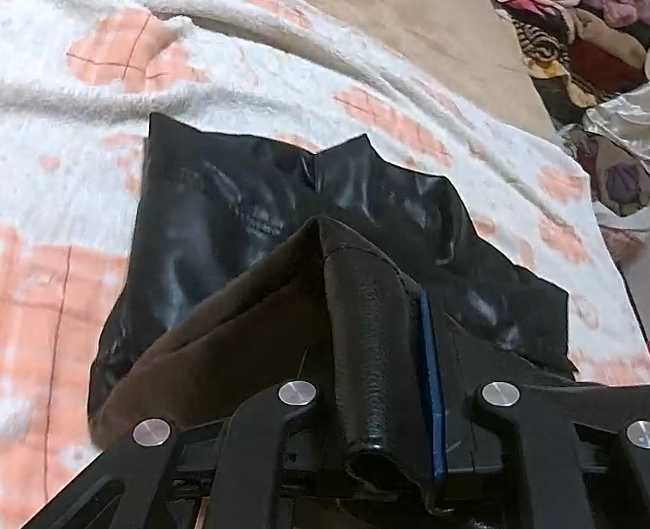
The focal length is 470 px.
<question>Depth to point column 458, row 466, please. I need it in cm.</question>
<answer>6.8 centimetres</answer>
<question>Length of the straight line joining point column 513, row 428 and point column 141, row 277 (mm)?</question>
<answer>228 millimetres</answer>
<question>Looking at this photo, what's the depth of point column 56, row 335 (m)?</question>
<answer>0.235 metres</answer>
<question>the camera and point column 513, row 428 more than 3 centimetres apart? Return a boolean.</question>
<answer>true</answer>
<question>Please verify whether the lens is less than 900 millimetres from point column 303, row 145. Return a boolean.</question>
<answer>true</answer>
